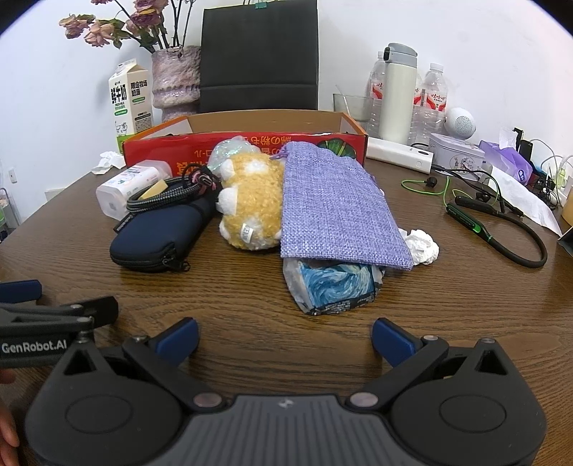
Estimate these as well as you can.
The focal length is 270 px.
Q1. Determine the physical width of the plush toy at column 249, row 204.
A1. Approx. 47 millimetres.

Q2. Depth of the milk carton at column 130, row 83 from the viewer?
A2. Approx. 406 millimetres.

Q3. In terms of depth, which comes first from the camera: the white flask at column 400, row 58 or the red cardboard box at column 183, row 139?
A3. The red cardboard box.

